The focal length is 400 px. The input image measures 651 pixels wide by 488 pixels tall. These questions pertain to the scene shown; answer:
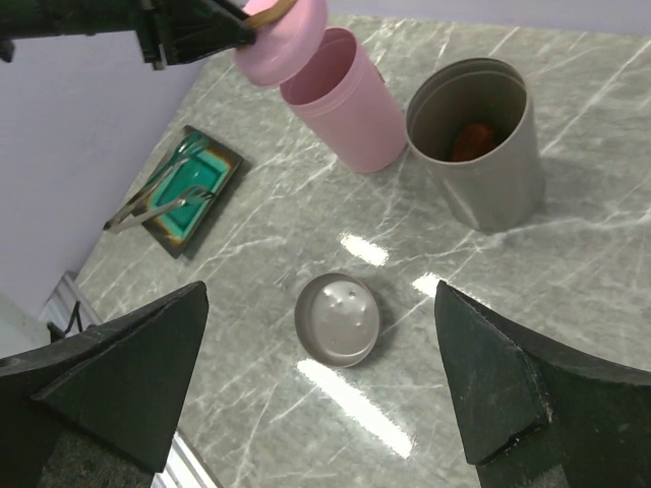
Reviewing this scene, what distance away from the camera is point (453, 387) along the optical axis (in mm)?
125

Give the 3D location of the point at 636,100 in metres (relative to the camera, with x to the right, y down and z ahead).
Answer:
(0.317, -0.148, 0.413)

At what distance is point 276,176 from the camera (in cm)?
64.5

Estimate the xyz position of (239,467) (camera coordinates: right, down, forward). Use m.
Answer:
(-0.119, 0.286, 0.504)

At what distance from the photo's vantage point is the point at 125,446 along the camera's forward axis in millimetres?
92

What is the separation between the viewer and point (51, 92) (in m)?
0.723

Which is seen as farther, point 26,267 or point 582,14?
point 26,267

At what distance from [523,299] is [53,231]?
88.1cm

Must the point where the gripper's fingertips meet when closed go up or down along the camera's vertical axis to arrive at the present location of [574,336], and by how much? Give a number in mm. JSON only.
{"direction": "down", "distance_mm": 70}

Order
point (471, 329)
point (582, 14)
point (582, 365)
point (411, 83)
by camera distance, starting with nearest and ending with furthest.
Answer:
1. point (582, 365)
2. point (471, 329)
3. point (582, 14)
4. point (411, 83)

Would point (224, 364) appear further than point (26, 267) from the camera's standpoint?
No

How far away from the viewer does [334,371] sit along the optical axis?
0.483 metres

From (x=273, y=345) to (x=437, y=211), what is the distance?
0.910 feet

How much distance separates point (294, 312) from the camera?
0.489 meters

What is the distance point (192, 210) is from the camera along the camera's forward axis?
27.40 inches

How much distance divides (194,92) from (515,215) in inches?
28.59

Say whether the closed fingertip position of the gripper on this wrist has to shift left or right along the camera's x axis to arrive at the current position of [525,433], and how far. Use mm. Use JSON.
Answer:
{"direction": "right", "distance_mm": 43}

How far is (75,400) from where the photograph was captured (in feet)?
0.244

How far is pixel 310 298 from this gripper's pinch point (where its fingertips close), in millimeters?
357

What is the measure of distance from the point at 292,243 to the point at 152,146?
1.667 feet

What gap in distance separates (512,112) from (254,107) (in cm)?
49.2

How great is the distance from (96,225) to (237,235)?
0.433 metres

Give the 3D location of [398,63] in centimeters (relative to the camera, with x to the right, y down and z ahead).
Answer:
(9.7, -26.6, 59.4)

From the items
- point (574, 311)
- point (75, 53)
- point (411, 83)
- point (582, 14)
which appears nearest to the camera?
point (574, 311)

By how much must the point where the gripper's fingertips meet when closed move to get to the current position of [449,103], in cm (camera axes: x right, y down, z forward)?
(11.9, -15.4, 24.1)

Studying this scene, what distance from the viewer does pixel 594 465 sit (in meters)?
0.061

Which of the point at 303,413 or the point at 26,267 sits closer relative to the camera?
the point at 303,413
